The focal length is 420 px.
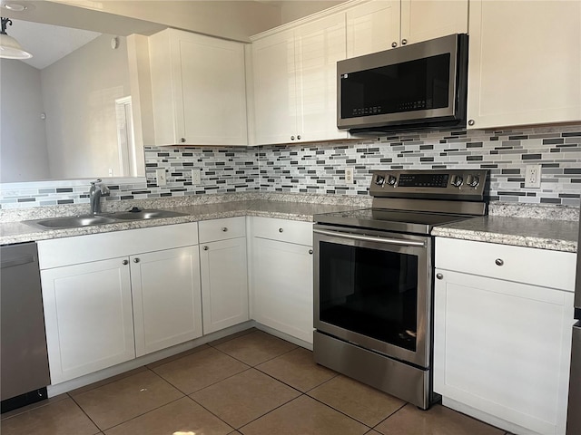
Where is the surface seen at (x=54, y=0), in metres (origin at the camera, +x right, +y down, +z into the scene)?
(-1.25, -1.15, 2.22)

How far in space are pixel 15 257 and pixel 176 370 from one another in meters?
1.08

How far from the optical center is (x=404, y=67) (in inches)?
87.1

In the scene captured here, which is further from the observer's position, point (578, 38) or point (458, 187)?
point (458, 187)

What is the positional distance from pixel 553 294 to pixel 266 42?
243 centimetres

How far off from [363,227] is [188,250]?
1.15m

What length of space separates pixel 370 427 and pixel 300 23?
94.8 inches

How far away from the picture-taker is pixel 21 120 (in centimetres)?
410

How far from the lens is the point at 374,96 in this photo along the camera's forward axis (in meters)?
2.37

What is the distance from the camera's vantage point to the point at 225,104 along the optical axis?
3.11 metres

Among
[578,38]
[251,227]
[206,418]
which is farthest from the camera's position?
[251,227]

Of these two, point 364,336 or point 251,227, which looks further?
point 251,227

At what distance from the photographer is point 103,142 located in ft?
13.1

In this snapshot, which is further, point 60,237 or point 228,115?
point 228,115

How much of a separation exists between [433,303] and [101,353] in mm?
1783

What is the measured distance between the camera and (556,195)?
2018 mm

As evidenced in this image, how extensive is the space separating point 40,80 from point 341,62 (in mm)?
3252

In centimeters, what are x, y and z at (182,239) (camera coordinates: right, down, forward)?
(-67, 14, 261)

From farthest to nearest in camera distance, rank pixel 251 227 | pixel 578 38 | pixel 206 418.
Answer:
pixel 251 227 > pixel 206 418 > pixel 578 38

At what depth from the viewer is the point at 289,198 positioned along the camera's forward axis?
3381mm

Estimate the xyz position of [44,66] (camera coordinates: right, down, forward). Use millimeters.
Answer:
(-2420, -1484, 4133)

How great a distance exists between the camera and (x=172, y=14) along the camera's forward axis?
8.99 feet

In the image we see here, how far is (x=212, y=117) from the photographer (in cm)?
304
